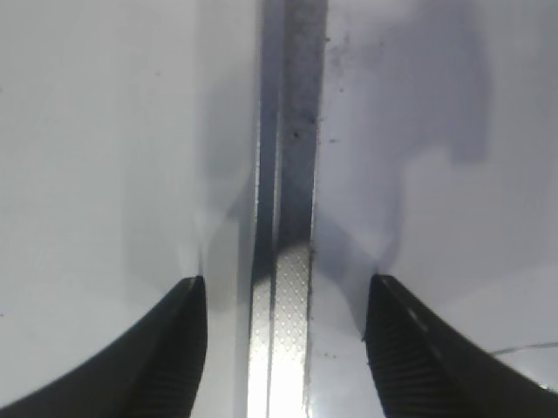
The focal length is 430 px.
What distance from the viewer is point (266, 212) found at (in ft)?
0.407

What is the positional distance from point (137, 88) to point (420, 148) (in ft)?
0.264

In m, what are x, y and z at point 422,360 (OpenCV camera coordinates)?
(0.027, 0.031, 0.080)

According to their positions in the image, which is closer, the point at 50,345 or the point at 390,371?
the point at 390,371

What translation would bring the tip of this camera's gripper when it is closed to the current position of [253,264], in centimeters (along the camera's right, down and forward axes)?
(-1.0, -1.1, 0.6)

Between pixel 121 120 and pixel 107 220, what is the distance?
0.029 meters

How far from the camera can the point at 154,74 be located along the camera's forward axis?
116mm

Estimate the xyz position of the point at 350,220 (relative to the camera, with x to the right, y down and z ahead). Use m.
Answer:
(0.021, 0.008, 0.126)

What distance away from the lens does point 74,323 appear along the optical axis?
127mm

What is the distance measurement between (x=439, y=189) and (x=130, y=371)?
0.310 feet

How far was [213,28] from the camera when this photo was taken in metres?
0.114

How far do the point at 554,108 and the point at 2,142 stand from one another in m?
0.154

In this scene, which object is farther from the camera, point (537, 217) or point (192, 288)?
point (537, 217)

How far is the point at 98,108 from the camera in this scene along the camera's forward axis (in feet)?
0.382

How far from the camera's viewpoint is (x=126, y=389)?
0.222 ft

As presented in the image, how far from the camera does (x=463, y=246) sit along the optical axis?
13.0cm

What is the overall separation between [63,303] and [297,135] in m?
0.084

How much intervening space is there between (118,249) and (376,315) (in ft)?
0.243

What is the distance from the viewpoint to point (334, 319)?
0.132 m

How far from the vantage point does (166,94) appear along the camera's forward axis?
11.7cm

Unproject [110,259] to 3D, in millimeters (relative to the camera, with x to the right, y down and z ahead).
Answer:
(-49, 19, 125)

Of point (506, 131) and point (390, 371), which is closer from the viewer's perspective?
point (390, 371)

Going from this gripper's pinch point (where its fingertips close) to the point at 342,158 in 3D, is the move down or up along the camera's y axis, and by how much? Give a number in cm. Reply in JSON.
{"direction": "up", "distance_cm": 4.2}

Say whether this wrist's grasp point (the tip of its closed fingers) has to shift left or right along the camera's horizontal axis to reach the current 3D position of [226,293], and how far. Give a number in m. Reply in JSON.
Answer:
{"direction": "left", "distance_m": 0.018}

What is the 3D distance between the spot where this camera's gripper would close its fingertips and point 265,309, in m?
0.012
